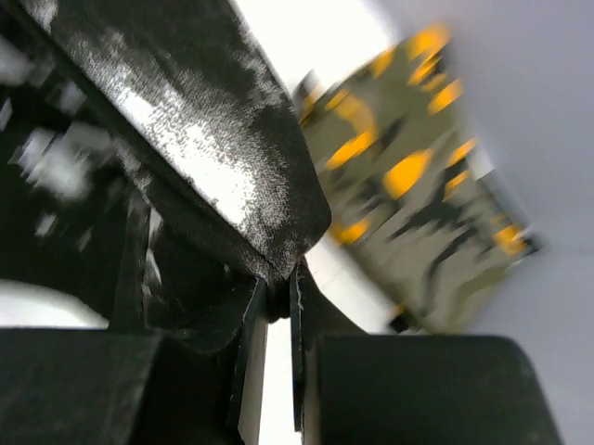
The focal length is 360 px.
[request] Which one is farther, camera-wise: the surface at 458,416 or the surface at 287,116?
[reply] the surface at 287,116
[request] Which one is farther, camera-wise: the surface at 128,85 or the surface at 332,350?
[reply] the surface at 128,85
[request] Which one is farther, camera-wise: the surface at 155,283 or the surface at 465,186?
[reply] the surface at 465,186
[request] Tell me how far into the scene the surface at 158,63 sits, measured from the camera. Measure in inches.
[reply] roughly 4.2 inches
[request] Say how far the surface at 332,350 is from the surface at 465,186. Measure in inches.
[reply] roughly 21.9 inches
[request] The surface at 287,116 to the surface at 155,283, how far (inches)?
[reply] roughly 3.0 inches
